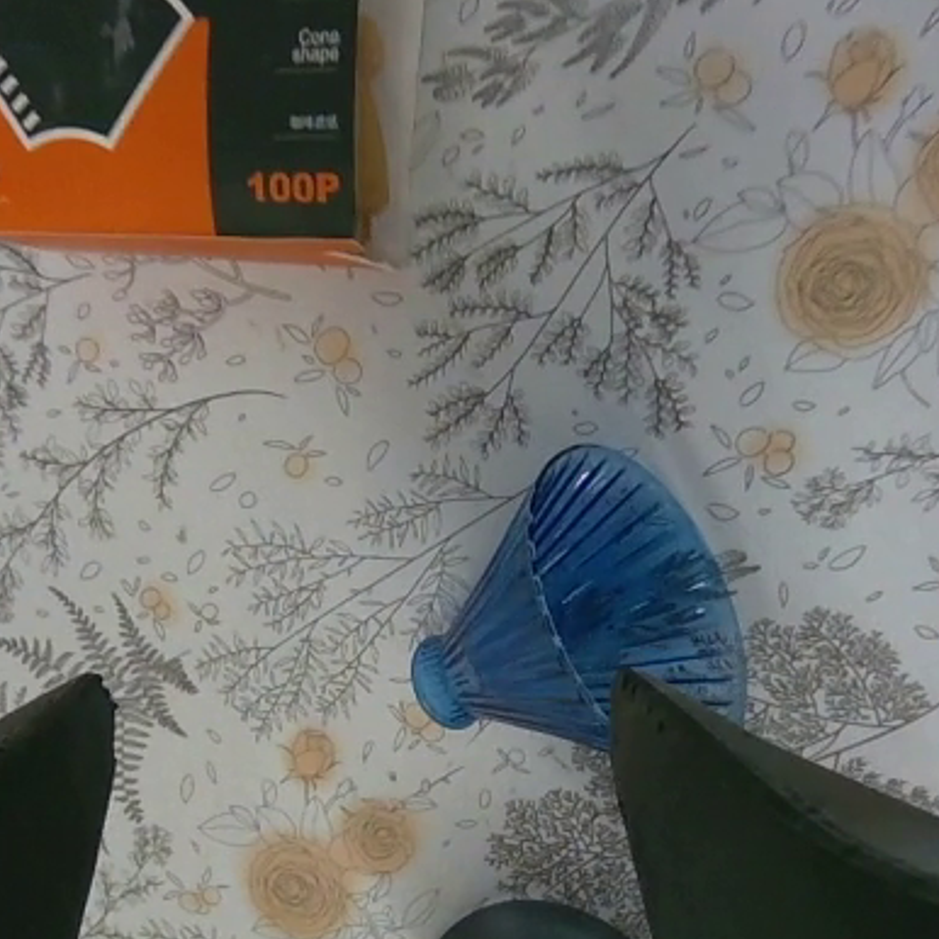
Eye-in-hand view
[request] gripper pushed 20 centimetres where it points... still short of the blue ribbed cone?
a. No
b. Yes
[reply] a. No
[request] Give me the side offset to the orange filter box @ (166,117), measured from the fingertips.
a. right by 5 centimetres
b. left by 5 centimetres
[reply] b. left by 5 centimetres
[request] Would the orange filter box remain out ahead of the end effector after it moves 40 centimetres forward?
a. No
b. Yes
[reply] a. No
